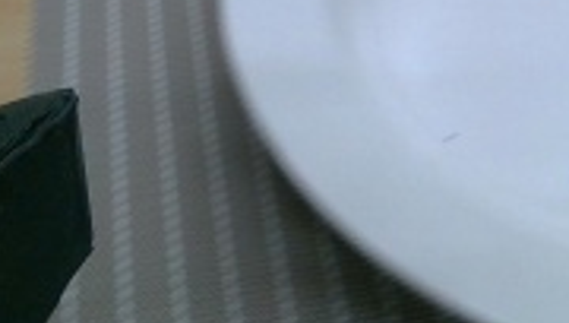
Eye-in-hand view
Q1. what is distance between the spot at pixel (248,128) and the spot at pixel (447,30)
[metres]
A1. Straight line: 0.071m.

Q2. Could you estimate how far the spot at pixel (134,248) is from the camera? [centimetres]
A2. Looks like 18.2cm.

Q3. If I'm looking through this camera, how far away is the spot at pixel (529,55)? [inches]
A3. 8.3in or so.

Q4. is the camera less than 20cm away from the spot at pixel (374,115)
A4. Yes.

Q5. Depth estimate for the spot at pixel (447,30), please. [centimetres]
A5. 21.4cm from the camera.

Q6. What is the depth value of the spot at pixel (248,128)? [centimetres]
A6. Depth: 20.2cm.

